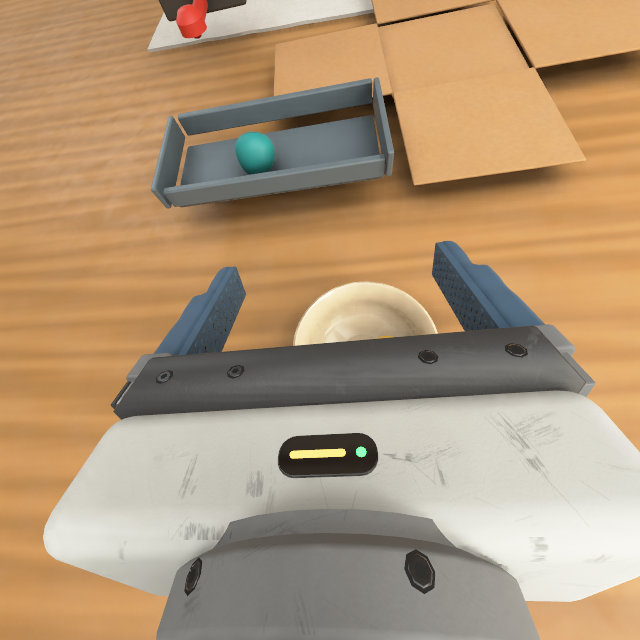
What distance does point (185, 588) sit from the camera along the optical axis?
4.0 cm

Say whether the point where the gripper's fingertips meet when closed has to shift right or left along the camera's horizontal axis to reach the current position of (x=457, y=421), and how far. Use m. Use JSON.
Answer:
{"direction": "right", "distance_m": 0.019}

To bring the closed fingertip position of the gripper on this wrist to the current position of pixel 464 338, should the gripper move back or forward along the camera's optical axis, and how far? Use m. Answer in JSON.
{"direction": "back", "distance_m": 0.088}

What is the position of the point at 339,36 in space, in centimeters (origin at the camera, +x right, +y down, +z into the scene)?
(2.8, -40.5, 39.9)

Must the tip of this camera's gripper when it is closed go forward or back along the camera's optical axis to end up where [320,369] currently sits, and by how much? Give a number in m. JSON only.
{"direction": "back", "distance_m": 0.089}

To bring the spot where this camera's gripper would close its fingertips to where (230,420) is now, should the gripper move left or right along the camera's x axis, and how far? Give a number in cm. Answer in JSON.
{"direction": "left", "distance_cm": 2.8}

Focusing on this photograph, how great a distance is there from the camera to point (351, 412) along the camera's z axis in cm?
6.0

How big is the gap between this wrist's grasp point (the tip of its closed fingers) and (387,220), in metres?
0.177

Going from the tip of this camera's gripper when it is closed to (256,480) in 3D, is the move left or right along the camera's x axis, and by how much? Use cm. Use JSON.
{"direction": "left", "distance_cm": 2.0}

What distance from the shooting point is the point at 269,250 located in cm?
31.2

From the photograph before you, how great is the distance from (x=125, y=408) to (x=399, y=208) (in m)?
0.311

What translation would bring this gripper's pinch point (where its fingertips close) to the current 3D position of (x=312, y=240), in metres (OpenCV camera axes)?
(-0.016, -0.059, 0.148)

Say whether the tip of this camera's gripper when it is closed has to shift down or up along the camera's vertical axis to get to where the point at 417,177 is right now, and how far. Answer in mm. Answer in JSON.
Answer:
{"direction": "up", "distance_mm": 116}

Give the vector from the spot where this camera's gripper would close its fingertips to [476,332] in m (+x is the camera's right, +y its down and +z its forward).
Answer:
(0.034, 0.032, -0.087)

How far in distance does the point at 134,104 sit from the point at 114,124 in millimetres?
50

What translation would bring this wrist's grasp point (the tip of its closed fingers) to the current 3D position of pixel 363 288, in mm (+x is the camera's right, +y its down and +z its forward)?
(28, 3, 71)

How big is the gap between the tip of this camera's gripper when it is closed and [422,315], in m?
0.092

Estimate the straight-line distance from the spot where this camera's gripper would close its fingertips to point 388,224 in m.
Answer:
0.173

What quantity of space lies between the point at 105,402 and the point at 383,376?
31.1 centimetres

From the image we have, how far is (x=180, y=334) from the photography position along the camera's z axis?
0.114 meters
